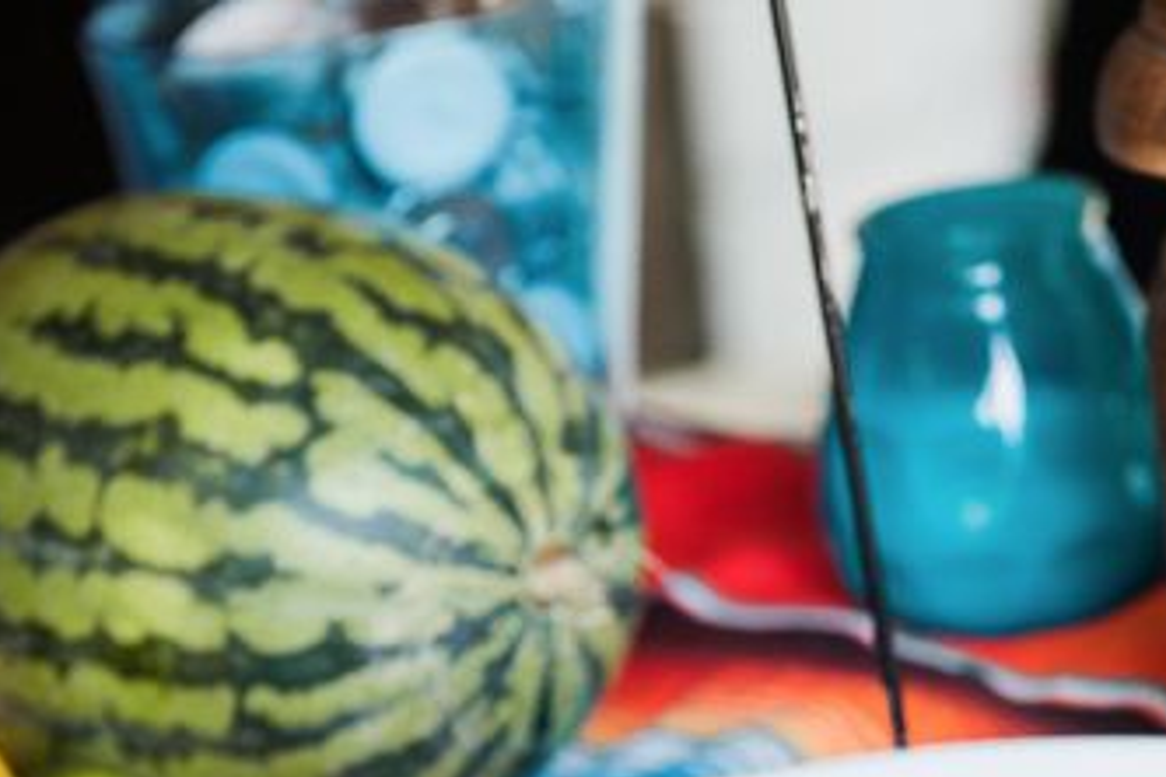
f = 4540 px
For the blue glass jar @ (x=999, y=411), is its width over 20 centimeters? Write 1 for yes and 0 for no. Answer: 0
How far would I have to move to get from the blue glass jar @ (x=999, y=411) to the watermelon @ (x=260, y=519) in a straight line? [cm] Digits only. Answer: 20.8
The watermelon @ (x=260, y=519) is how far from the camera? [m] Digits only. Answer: 1.158
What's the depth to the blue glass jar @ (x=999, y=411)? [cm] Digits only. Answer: 123.4
